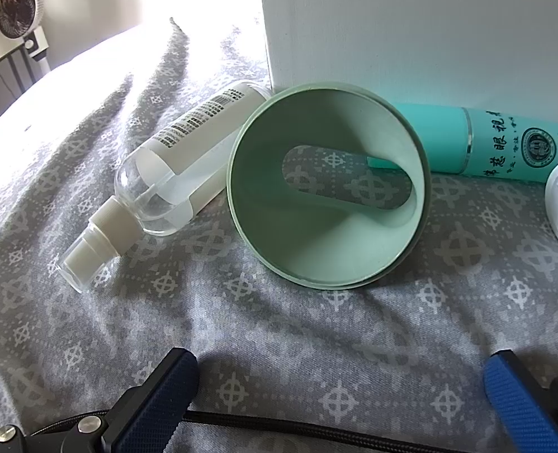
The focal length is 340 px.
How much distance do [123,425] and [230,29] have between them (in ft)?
1.463

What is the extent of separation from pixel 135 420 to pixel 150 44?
0.487m

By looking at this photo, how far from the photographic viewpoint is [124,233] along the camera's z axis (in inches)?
6.15

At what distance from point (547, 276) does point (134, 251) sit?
0.205 meters

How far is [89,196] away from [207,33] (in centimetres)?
30.3

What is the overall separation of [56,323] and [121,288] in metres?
0.046

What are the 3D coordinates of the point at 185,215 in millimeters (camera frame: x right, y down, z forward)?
(-47, -6, 170)

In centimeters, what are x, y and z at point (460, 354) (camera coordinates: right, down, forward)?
(7.0, 5.0, 11.6)

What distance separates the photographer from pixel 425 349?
0.120 metres

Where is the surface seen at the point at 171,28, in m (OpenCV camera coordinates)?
(-0.176, -0.305, 0.461)

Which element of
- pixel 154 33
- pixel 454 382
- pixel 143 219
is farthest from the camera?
pixel 154 33

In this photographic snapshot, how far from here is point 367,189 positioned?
6.76 inches

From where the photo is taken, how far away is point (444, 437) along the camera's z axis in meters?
0.096

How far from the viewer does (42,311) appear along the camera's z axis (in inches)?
6.22

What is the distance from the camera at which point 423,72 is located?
7.25 inches

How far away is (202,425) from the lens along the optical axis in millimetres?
112

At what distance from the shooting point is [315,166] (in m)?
0.188

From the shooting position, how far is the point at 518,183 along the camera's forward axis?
0.549 ft

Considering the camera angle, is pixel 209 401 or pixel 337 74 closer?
pixel 209 401

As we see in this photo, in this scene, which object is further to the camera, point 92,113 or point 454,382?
point 92,113

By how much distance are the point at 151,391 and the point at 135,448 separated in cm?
1.9

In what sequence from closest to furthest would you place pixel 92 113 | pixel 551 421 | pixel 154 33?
1. pixel 551 421
2. pixel 92 113
3. pixel 154 33

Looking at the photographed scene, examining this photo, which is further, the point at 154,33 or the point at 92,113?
the point at 154,33
